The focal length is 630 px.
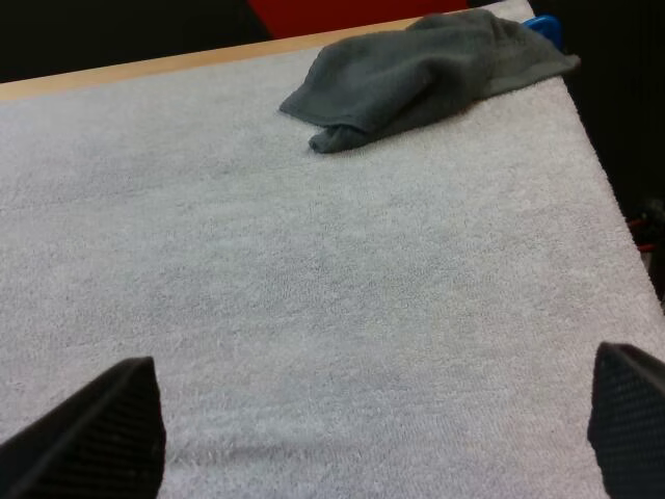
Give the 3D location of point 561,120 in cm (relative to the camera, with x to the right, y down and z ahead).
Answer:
(17.8, -11.2, 51.3)

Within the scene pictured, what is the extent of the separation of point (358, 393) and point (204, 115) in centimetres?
34.9

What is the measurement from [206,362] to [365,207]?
16.7 cm

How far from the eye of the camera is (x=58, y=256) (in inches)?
19.67

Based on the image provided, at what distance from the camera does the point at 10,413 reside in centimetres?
40.1

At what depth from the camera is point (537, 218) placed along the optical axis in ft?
1.450

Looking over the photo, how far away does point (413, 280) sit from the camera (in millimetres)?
422

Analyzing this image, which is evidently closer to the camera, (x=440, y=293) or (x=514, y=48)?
(x=440, y=293)

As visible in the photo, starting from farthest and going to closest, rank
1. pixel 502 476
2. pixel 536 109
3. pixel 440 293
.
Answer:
1. pixel 536 109
2. pixel 440 293
3. pixel 502 476

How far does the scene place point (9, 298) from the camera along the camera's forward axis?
47.5 centimetres

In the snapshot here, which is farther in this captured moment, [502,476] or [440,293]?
[440,293]

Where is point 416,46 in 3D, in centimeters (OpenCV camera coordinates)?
(6.4, -17.8, 53.2)

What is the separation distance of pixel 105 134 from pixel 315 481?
42.1cm

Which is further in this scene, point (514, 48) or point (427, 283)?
point (514, 48)

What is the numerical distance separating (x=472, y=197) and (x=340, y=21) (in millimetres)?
519

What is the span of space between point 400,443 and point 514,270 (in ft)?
0.463

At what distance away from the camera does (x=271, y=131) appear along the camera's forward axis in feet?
1.872

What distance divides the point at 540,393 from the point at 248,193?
278 millimetres

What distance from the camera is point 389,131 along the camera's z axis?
531 millimetres

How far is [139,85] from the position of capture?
2.184ft

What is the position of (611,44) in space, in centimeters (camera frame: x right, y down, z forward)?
(38.0, -30.2, 89.4)

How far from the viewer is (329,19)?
2.915 ft

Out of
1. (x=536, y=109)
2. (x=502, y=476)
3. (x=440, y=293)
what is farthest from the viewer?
(x=536, y=109)
